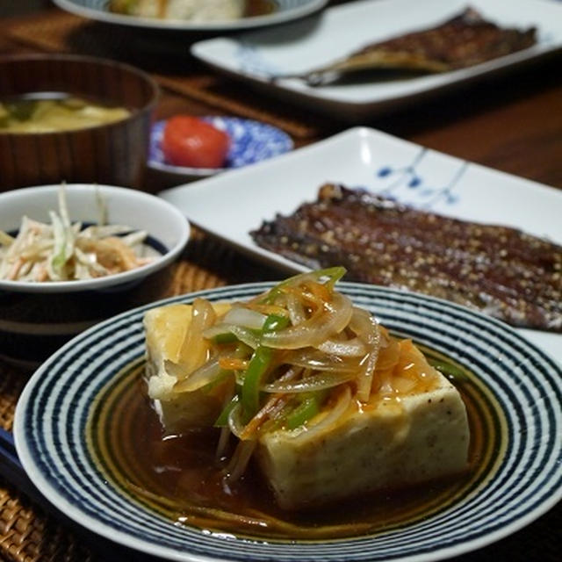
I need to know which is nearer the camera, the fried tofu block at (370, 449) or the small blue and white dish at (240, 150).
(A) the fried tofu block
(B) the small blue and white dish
A
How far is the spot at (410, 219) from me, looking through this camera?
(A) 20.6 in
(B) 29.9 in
B
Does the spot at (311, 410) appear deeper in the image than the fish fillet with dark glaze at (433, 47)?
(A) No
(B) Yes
A
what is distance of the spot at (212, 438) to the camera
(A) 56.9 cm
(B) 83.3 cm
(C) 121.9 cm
A
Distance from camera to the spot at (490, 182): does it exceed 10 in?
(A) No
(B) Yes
B
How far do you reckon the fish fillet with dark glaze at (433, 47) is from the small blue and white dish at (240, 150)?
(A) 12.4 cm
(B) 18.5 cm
B
